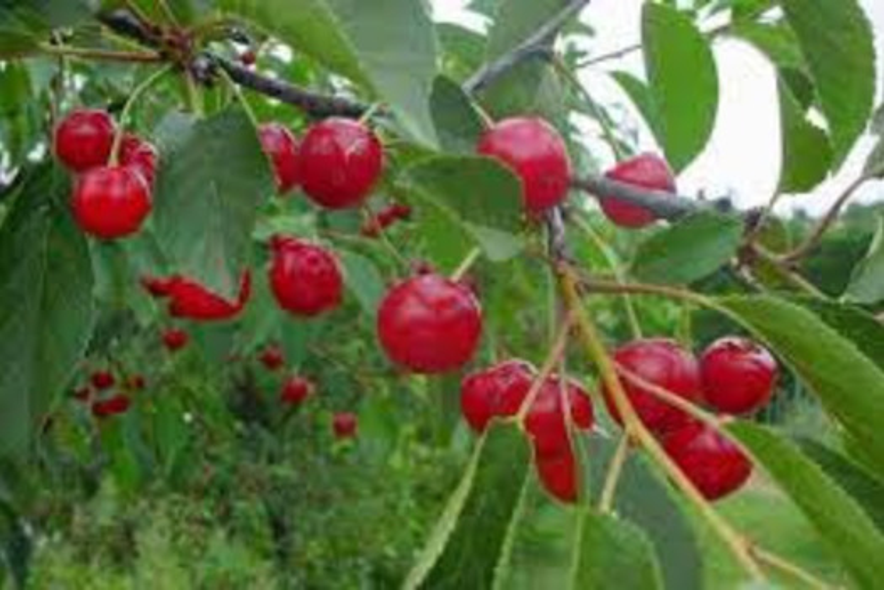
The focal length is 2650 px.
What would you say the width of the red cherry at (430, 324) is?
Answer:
About 2.0 cm
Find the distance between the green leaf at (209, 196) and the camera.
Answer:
About 59.0 cm
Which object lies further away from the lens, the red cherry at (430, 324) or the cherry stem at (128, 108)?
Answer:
The cherry stem
